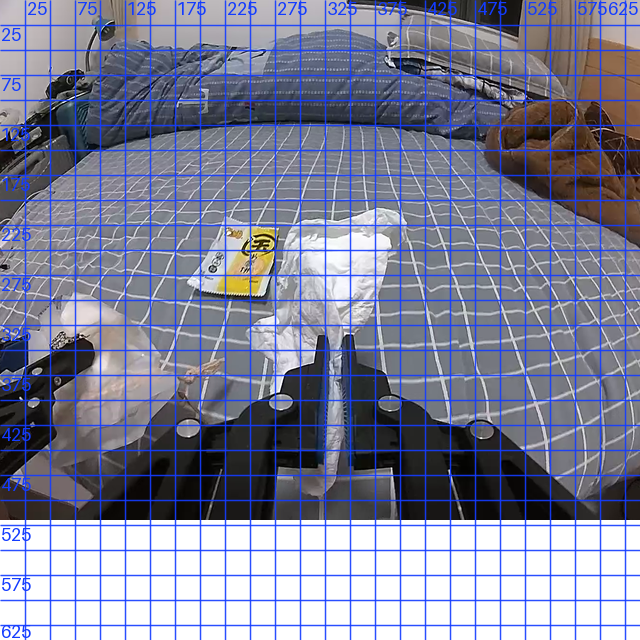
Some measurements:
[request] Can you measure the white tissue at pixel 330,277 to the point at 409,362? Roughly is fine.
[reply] 6 in.
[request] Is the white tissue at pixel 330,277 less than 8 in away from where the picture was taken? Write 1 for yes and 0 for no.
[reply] 1
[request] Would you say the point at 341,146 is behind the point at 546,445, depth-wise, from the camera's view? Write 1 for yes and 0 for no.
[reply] 1
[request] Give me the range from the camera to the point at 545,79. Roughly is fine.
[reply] 25 in.
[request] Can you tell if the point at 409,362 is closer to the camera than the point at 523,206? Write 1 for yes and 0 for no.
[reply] 1
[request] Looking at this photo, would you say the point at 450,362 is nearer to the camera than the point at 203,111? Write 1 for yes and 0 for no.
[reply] 1
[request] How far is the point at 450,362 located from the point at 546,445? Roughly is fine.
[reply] 5 in.
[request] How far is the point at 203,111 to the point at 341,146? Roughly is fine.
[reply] 20 in.
